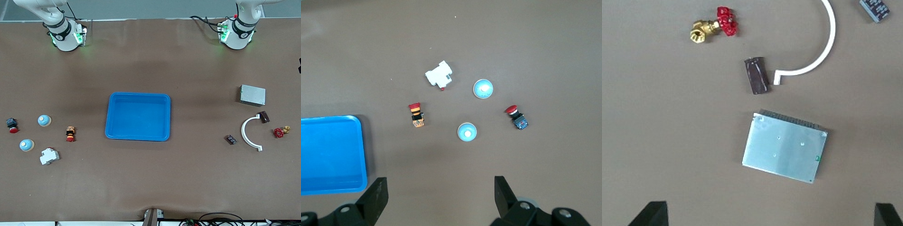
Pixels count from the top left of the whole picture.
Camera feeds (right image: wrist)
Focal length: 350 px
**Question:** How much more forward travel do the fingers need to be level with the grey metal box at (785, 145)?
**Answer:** 0.436m

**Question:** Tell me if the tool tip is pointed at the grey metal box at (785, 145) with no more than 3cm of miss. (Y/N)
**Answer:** N

